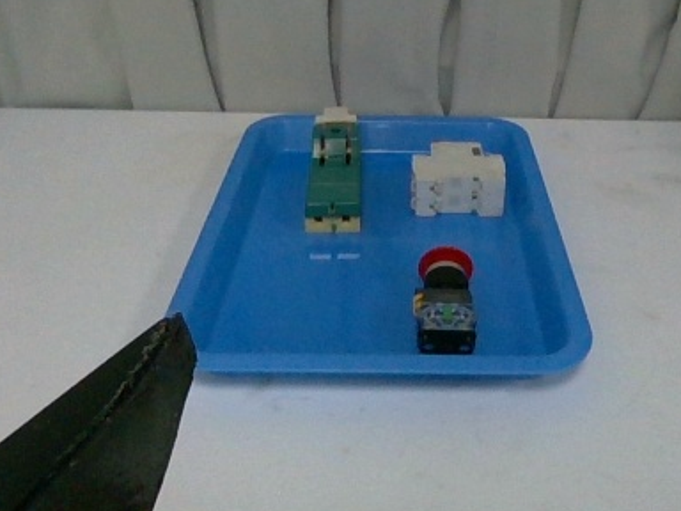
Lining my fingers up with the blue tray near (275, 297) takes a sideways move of ninety-nine millimetres to the left.
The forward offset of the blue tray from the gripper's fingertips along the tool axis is three hundred fifteen millimetres.
